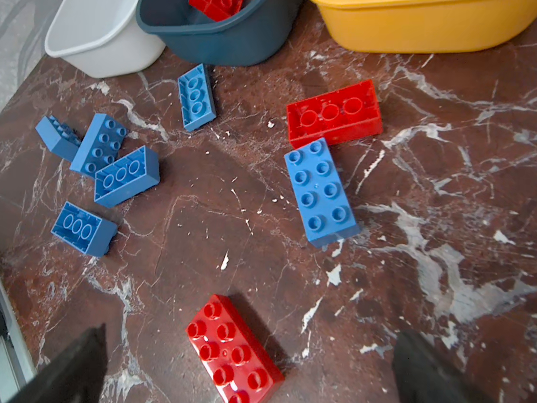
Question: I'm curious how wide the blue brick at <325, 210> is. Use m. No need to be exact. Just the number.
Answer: 0.03

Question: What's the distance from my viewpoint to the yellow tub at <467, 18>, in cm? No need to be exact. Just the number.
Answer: 19

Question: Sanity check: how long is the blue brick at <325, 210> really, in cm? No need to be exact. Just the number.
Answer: 6

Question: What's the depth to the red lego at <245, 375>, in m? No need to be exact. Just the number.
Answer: 0.19

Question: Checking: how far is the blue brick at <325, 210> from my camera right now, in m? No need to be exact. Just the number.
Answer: 0.21

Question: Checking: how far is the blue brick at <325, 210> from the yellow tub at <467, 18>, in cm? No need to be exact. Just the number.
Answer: 14

